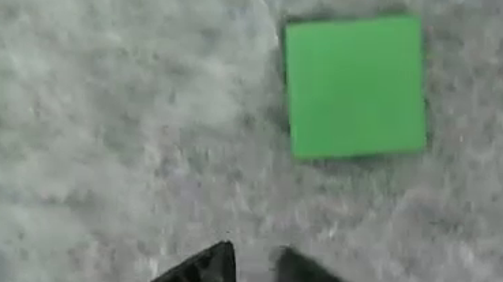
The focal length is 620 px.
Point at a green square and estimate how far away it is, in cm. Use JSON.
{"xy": [356, 85], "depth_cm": 16.3}
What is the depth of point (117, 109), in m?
0.17
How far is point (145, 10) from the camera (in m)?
0.16
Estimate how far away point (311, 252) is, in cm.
18.2
